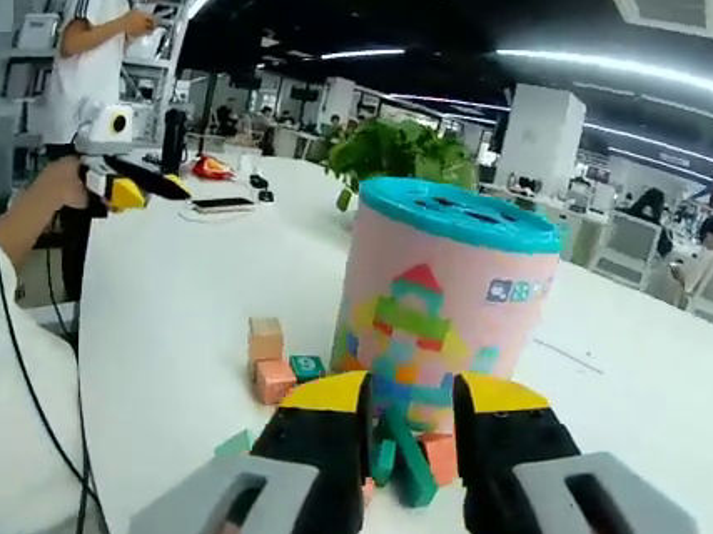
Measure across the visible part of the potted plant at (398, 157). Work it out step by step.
True size ≈ 33.6 cm
Edge pixels: (326, 169), (464, 147)
Apparent size = √((464 − 326)² + (169 − 147)²) = 140 px
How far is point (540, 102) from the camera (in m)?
5.378
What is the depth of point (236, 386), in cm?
28.1
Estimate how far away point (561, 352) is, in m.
0.469
